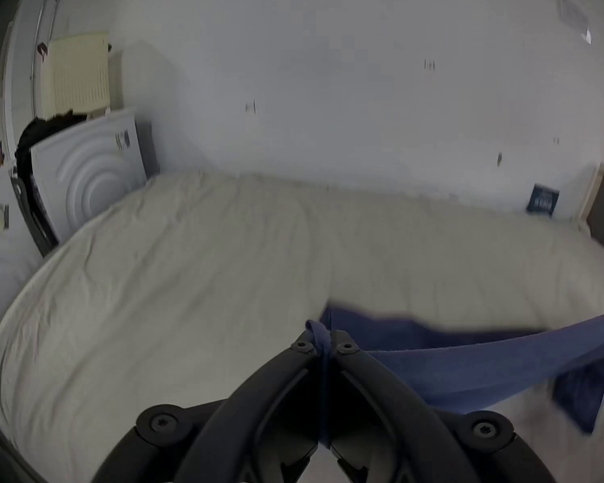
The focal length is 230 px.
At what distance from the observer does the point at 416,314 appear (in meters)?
0.313

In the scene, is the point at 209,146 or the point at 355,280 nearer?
the point at 355,280

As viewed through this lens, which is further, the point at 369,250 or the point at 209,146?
the point at 209,146

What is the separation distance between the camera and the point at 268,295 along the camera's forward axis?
36.1cm

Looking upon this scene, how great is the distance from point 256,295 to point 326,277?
0.121 metres

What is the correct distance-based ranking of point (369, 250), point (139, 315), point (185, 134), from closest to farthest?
1. point (139, 315)
2. point (369, 250)
3. point (185, 134)

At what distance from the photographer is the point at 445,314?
1.004 feet

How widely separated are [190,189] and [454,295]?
805 mm

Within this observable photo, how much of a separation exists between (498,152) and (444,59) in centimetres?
39.6

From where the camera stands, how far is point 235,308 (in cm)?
33.7

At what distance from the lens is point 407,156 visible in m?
0.721

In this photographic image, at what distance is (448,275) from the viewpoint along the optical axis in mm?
377

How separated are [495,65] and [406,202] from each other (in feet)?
2.025

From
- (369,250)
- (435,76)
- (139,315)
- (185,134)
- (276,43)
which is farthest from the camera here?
(185,134)

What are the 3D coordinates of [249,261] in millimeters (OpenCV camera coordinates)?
(-100, 39, 428)

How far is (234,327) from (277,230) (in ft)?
0.842

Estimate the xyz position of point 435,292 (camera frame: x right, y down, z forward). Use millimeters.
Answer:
(226, 92, 344)

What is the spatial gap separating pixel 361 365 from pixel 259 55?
94.2 centimetres

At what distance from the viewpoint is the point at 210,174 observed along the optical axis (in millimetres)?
832

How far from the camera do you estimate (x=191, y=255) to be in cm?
44.2

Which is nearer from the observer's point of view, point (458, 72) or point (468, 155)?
point (458, 72)

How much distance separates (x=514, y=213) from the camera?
1.980 ft

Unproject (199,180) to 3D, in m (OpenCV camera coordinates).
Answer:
(-0.384, -0.222, 0.786)
